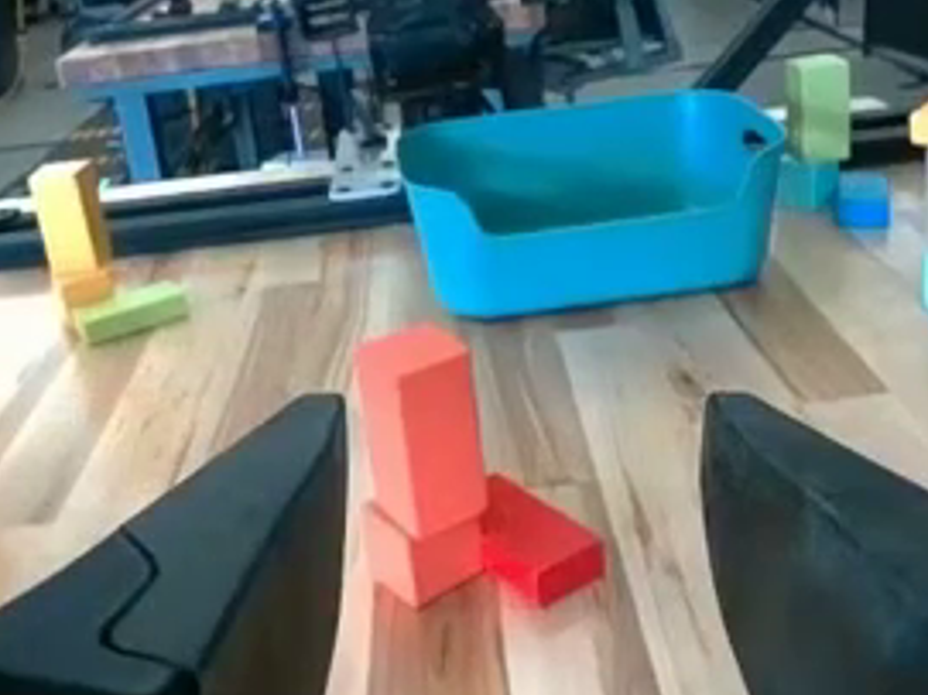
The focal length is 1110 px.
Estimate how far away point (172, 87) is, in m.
1.781
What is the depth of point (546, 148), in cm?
69.0
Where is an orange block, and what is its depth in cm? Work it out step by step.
Position in the image: (416, 364)
Endpoints: (408, 331), (434, 532)
Apparent span = sqrt((434 - 408)^2 + (532 - 331)^2) = 203 px
Real span: about 6.8 cm
Depth = focal length * real span / apparent span = 1110 * 6.8 / 203 = 37.2 cm
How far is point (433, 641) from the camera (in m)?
0.361
